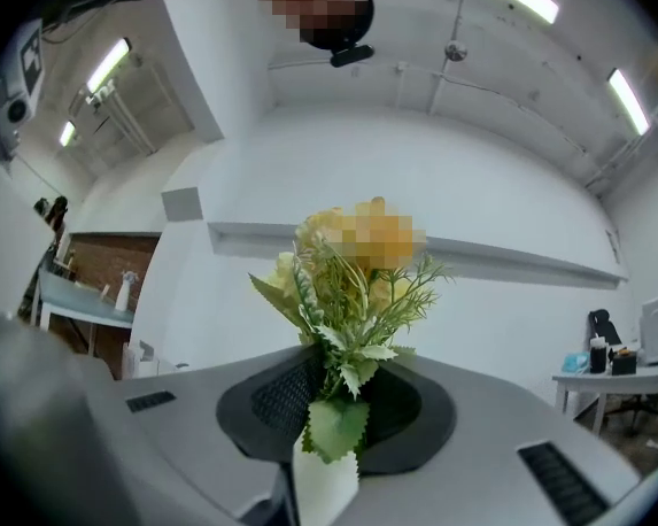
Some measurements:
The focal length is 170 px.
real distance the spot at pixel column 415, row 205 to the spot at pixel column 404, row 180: 201 millimeters.
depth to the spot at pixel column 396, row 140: 1131 millimeters.
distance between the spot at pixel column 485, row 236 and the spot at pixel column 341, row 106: 1775 millimeters.
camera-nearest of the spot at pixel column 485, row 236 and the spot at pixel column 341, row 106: The spot at pixel column 485, row 236.
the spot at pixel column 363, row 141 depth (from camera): 1135 millimeters.
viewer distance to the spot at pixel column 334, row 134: 1189 millimeters.
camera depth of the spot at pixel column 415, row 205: 889 millimeters.
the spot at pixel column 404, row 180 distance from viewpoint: 963 millimeters.
